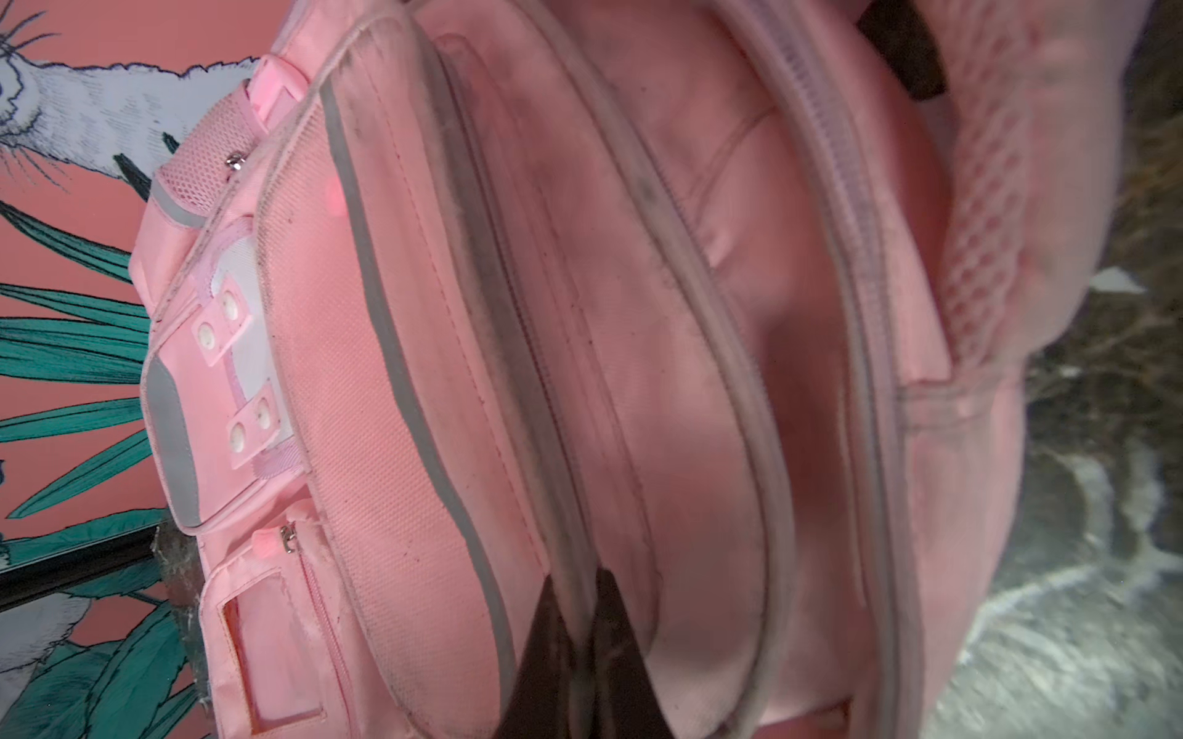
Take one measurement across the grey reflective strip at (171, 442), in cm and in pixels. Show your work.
Physical size ≈ 9.7 cm
Edges: (153, 360), (190, 526)
Apparent size = √((190 − 153)² + (526 − 360)²) = 170 px
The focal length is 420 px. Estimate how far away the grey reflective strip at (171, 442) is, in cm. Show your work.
Depth = focal length × physical size ÷ apparent size = 420 × 9.7 ÷ 170 = 24.0 cm
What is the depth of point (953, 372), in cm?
6.9
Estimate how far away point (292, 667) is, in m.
0.23
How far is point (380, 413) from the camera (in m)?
0.13
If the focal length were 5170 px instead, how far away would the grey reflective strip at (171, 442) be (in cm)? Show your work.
Depth = focal length × physical size ÷ apparent size = 5170 × 9.7 ÷ 170 = 295.0 cm
